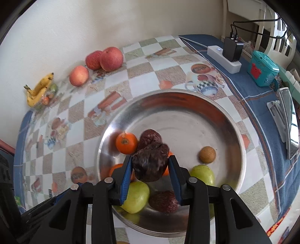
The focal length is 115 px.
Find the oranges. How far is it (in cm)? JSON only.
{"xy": [126, 143], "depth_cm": 16.9}
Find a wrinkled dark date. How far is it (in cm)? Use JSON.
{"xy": [150, 163], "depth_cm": 10.2}
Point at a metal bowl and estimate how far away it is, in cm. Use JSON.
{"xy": [187, 110], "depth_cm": 19.5}
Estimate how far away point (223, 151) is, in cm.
15.5
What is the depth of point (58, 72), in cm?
35.8
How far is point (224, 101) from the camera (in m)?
0.19
